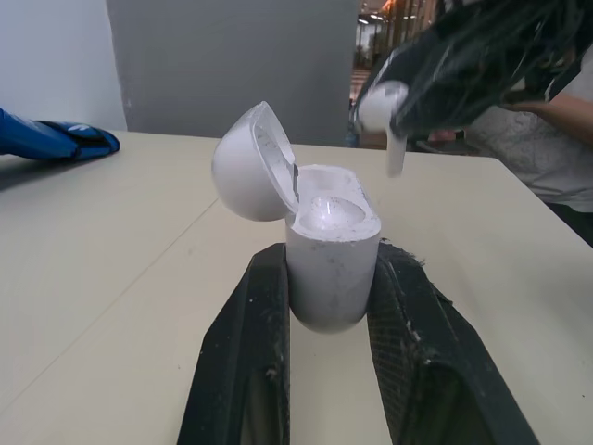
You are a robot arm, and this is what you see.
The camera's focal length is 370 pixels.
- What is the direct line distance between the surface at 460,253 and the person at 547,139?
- around 78.2 cm
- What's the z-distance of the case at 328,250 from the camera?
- around 7.2 cm
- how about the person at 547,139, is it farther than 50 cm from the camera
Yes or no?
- yes
